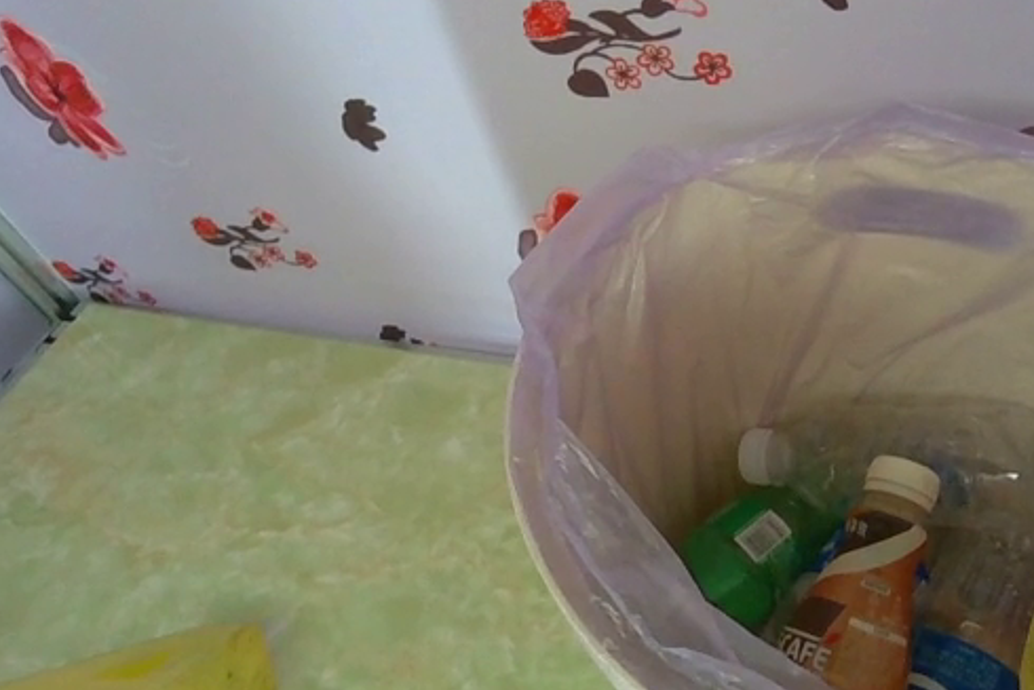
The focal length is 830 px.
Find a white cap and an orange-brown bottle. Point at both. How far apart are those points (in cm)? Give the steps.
White cap: at (900, 477), depth ≈ 37.4 cm
Orange-brown bottle: at (847, 631), depth ≈ 34.5 cm
Offset in the image plane ≈ 6.8 cm
Depth offset = 37.4 - 34.5 = 2.9 cm
Distance = sqrt(offset in the image plane^2 + depth offset^2) = sqrt(6.8^2 + 2.9^2) = 7.4 cm
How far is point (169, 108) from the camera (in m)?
0.605
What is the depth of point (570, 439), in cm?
24.9
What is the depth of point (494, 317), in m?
0.685
